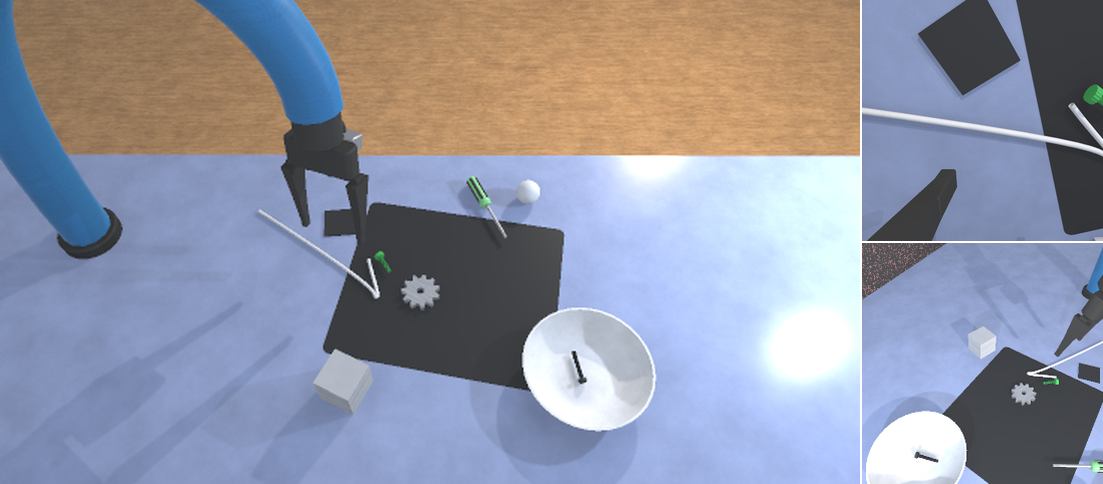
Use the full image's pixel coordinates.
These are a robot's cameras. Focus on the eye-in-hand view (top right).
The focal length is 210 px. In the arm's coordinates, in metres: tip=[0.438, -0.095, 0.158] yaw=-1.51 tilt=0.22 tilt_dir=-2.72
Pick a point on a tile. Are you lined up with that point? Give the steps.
Tile: pixel (970, 44)
Where the gripper would land: (1019, 123)
Error right in the picture ≈ -0.034 m
Error up in the picture ≈ 0.064 m
Picture right, in the arm's axes = (cos(yaw), sin(yaw)) = (cos(-1.51), sin(-1.51)) = (0.061, -0.998)
Picture up, in the arm's axes = (-sin(yaw), cos(yaw)) = (0.998, 0.061)
Move = error right × picture right + error up × picture up = -0.034 × (0.061, -0.998) + 0.064 × (0.998, 0.061) = (0.062, 0.038) m
New position = tip + move = (0.438, -0.095) + (0.062, 0.038) = (0.500, -0.057) m
Distance to move = √(0.062² + 0.038²) = 0.073 m
Lined up (within 0.02 m)? 0.073 ≥ 0.02, so no
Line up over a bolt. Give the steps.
Bolt: pixel (1096, 96)
Where the gripper would land: (1019, 123)
Error right in the picture ≈ 0.056 m
Error up in the picture ≈ 0.027 m
Picture right, in the arm's axes = (cos(yaw), sin(yaw)) = (cos(-1.51), sin(-1.51)) = (0.061, -0.998)
Picture up, in the arm's axes = (-sin(yaw), cos(yaw)) = (0.998, 0.061)
Move = error right × picture right + error up × picture up = 0.056 × (0.061, -0.998) + 0.027 × (0.998, 0.061) = (0.030, -0.054) m
New position = tip + move = (0.438, -0.095) + (0.030, -0.054) = (0.468, -0.149) m
Distance to move = √(0.030² + (-0.054)²) = 0.062 m
Lined up before moving (within 0.02 m)? 0.062 ≥ 0.02, so no
